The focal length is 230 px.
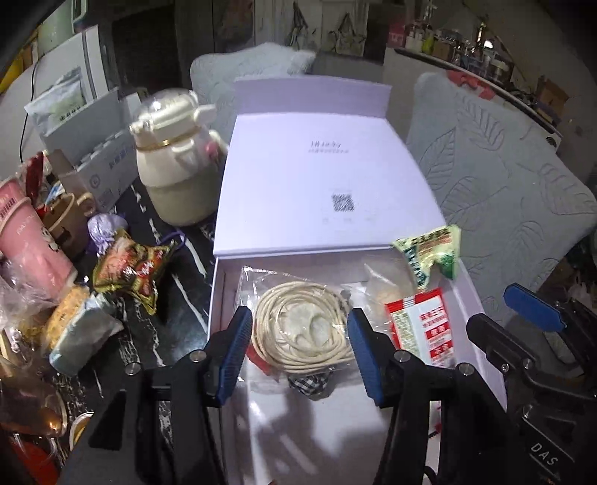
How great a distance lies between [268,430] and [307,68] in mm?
400

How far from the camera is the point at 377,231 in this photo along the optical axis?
0.188 m

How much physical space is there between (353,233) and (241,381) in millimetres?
155

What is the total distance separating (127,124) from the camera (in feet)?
1.065

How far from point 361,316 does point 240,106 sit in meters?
0.299

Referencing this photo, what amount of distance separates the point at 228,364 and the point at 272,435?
120 millimetres

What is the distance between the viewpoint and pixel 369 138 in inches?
10.03

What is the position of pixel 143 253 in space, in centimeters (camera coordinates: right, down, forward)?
(-16.8, 0.1, 20.9)

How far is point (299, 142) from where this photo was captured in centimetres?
24.0

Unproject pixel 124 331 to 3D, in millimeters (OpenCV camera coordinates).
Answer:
(-185, 84, 182)

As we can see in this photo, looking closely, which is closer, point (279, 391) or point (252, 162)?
point (279, 391)

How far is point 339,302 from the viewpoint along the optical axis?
6.32 inches

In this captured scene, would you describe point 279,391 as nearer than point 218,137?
Yes

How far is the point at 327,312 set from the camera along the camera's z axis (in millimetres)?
153

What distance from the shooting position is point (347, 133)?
10.07 inches

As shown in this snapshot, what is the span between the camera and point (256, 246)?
0.582 ft

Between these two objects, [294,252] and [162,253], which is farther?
[162,253]

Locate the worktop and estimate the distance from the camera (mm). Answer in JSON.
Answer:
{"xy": [179, 284], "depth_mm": 222}
